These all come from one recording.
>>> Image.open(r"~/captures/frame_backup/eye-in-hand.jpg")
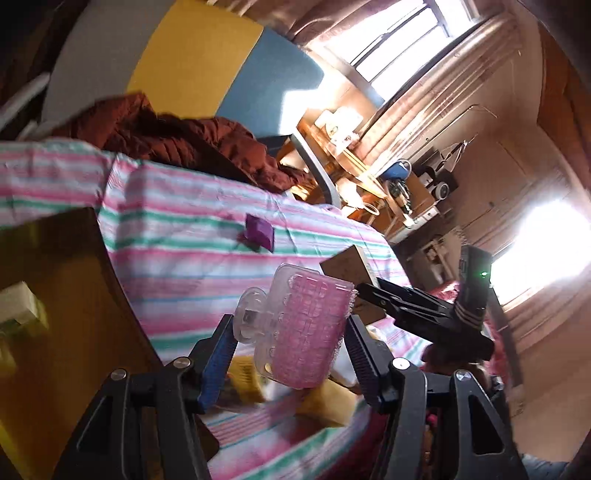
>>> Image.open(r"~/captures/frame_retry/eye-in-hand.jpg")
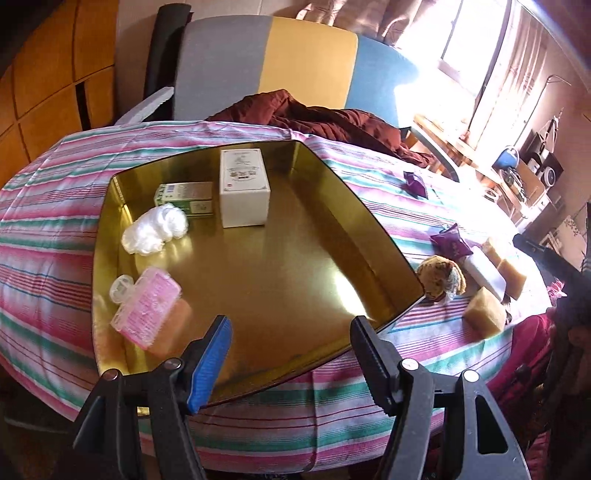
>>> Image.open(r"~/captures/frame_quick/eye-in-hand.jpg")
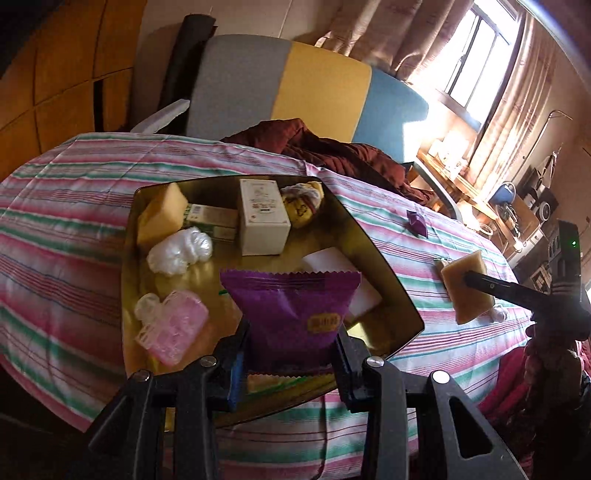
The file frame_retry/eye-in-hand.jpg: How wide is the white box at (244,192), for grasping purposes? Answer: 0.052 metres
